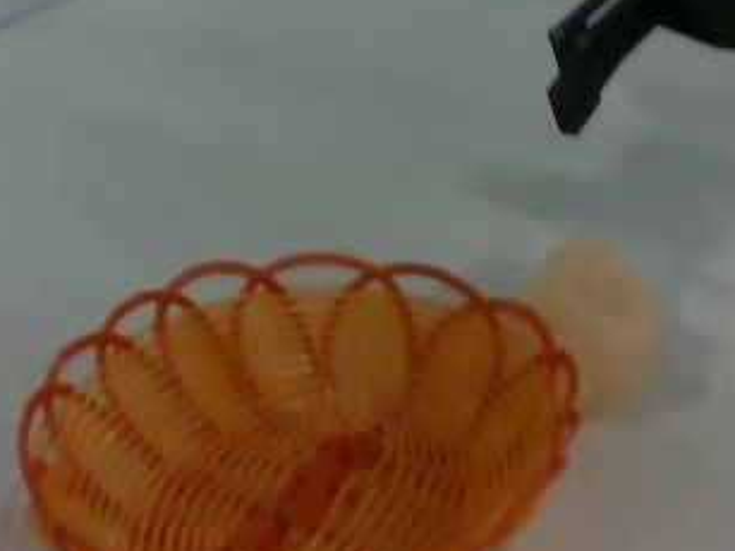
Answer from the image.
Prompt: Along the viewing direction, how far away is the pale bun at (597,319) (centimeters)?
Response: Roughly 50.4 cm

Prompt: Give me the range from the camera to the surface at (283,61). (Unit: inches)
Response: Roughly 30.9 in

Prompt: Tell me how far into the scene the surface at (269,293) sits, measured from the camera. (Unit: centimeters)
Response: Roughly 46.8 cm

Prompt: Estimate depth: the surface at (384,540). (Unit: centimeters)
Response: Roughly 41.6 cm

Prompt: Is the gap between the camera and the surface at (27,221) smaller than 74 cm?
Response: Yes

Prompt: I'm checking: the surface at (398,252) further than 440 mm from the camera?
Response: Yes

